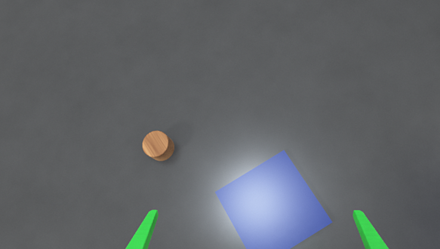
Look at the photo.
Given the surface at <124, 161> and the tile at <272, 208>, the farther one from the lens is the surface at <124, 161>.
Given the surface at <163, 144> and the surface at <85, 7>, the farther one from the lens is the surface at <85, 7>.
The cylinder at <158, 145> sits 33.8 centimeters from the camera.
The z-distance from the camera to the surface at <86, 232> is 34.3 centimeters.
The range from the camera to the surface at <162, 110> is 37.5 centimeters.
